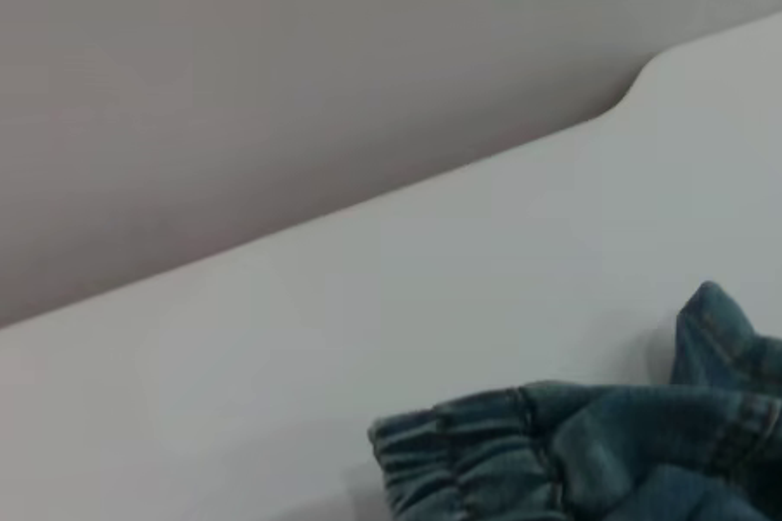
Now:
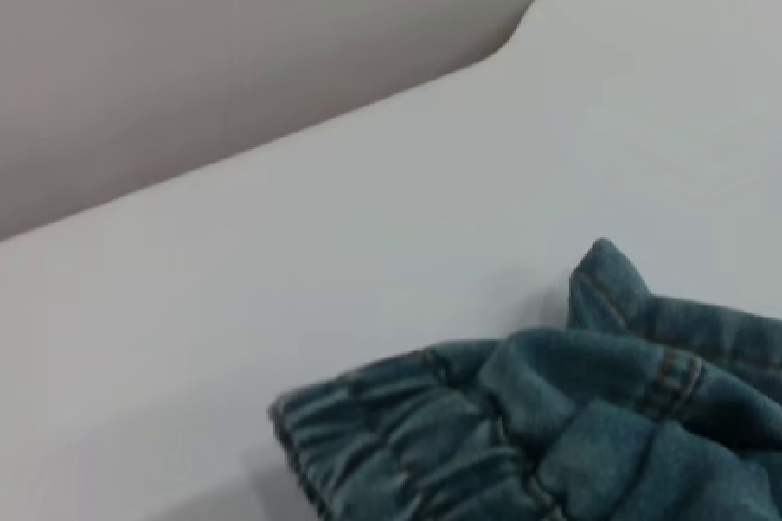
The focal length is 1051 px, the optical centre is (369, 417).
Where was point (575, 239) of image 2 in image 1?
[689, 278]
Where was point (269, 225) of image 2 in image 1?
[390, 262]
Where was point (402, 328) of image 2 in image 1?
[512, 360]
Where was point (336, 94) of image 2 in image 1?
[459, 142]
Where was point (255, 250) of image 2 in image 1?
[376, 284]
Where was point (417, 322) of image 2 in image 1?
[527, 355]
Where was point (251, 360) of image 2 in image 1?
[369, 386]
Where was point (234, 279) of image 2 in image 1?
[356, 311]
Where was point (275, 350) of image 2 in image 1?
[392, 377]
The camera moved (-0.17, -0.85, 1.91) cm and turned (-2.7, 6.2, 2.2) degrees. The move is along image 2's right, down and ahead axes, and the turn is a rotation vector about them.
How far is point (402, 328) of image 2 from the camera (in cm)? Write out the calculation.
Same point in image 1: (512, 360)
Lens distortion: small
Without the rotation = (512, 360) rotated by (2.7, -6.2, -2.2) degrees = (395, 308)
Disparity in y = 308 − 328 = -20 px
Pixels from centre = 308 − 417 = -109 px
Depth = (focal length × move down − pixels from centre × move ahead) ÷ disparity = (1051 × (-0.85) − (-109) × 1.91) ÷ (-20) = (-893.35 − (-208.19)) ÷ (-20) = -685.16 ÷ (-20) = 34.3 cm
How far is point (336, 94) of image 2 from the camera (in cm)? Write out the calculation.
Same point in image 1: (459, 142)
Lens distortion: small
Without the rotation = (459, 142) rotated by (2.7, -6.2, -2.2) degrees = (334, 88)
Disparity in y = 88 − 94 = -6 px, too small to triangulate
Depth by eye ≈ 41.7 cm
